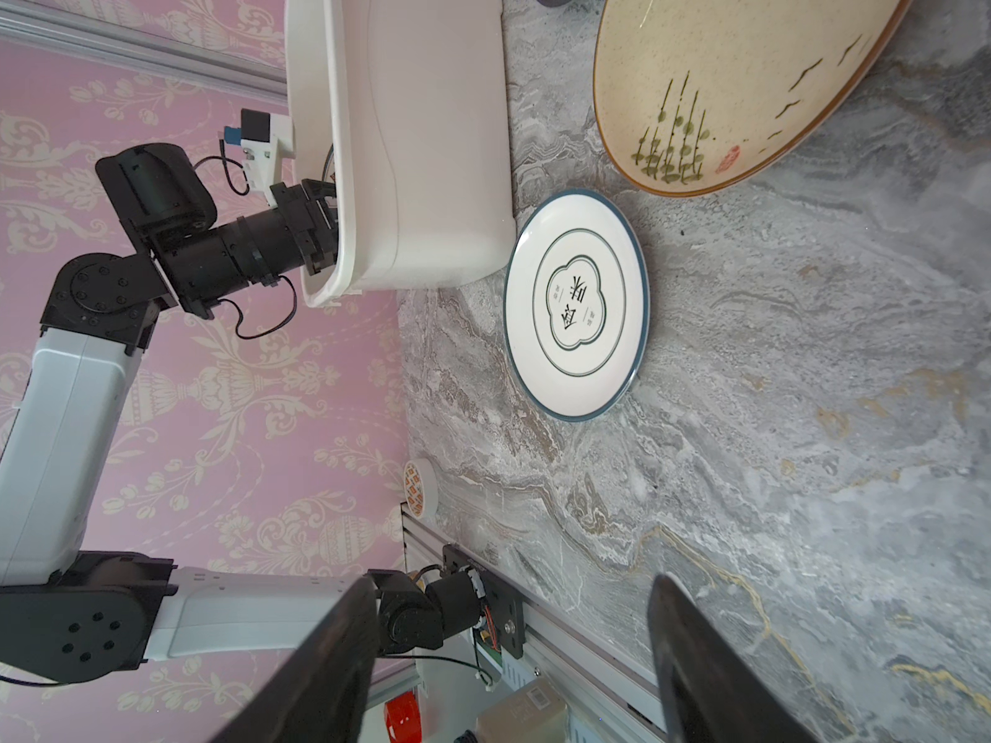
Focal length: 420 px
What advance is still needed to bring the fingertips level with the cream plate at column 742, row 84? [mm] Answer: approx. 216 mm
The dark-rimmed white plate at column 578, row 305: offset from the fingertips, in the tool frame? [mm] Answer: right: 59 mm, down: 30 mm, forward: 281 mm
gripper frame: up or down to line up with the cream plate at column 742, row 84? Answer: up
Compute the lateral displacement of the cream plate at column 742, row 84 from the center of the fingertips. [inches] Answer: right: 5.2 in
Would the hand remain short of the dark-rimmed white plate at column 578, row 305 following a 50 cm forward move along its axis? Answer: no
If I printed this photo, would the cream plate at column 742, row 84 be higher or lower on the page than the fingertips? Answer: higher
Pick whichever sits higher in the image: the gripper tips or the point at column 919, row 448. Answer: the point at column 919, row 448
